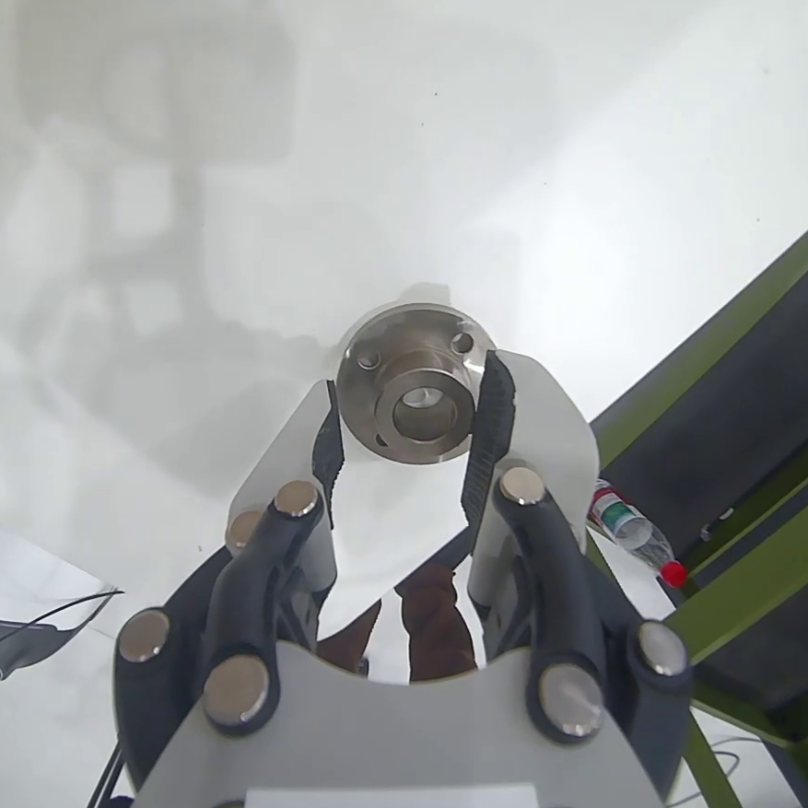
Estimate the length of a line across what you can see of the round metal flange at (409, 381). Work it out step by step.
Physical size: about 4.9 cm
Opposite edges: (391, 458), (428, 304)
Size in pixels = sqrt((428 - 391)^2 + (458 - 304)^2) = 158 px
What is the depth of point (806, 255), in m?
0.60
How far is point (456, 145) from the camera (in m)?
0.12
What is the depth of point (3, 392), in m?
0.16
